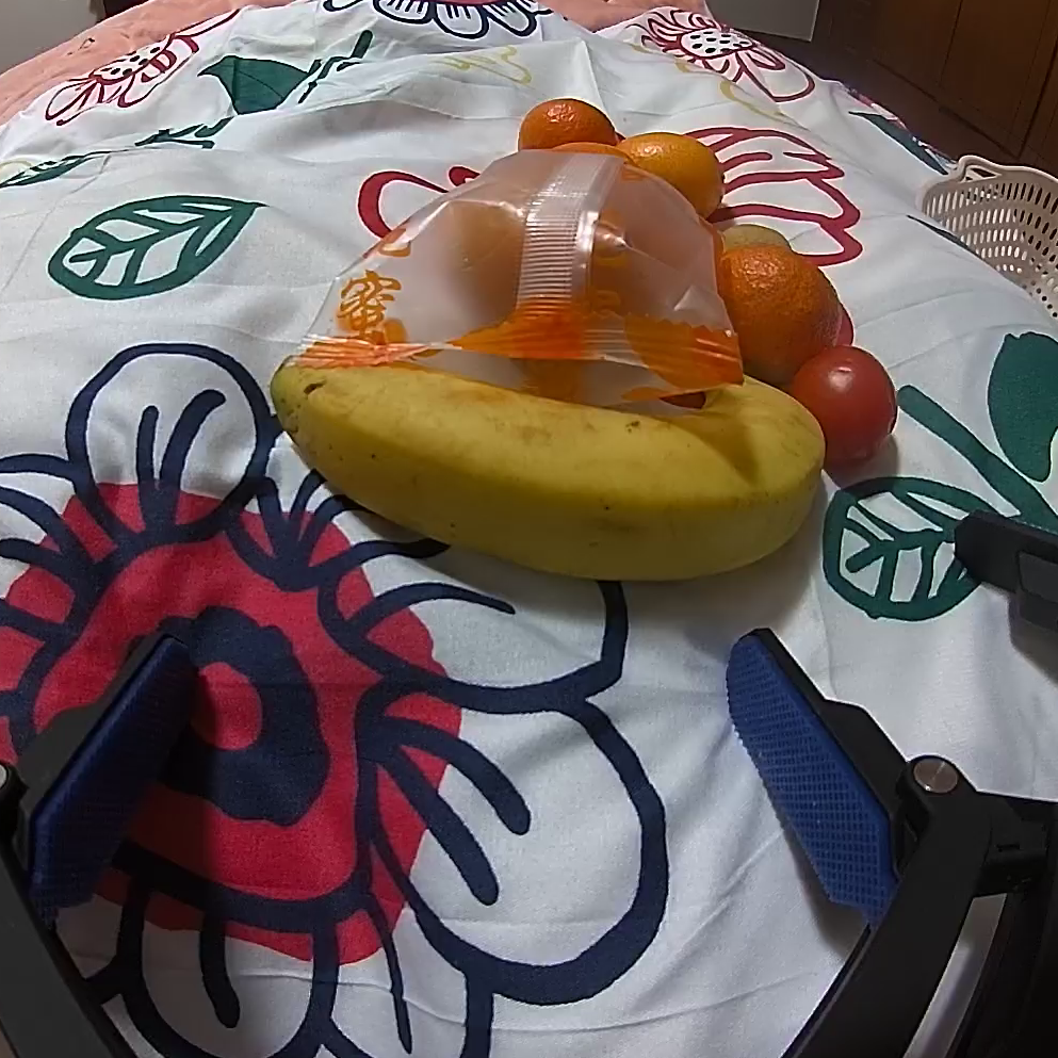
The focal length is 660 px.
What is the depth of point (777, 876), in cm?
7.5
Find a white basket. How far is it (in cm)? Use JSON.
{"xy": [979, 211], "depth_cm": 29.5}
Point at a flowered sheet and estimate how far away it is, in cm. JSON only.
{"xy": [458, 841], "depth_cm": 8.5}
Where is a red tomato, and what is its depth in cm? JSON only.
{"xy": [843, 385], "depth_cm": 13.7}
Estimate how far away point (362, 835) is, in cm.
9.2
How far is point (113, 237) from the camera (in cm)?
15.6
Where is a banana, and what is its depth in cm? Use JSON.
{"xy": [517, 475], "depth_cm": 10.0}
